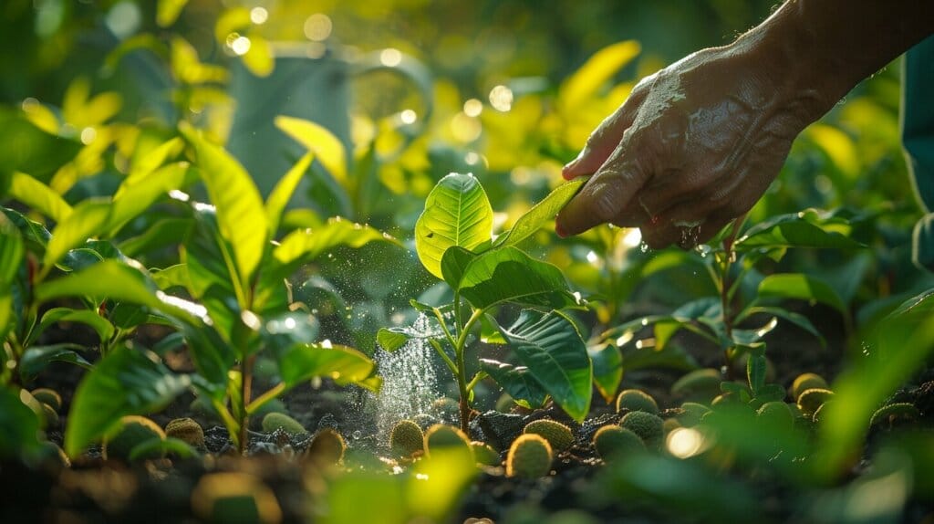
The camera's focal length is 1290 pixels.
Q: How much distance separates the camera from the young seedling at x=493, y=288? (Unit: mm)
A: 863mm
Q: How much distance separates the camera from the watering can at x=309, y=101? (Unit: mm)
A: 1782mm
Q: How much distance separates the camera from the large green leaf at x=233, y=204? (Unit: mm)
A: 793mm
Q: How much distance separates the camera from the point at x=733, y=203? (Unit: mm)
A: 1064mm
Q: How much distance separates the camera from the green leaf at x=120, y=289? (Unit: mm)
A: 713mm
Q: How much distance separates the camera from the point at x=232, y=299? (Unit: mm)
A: 797mm
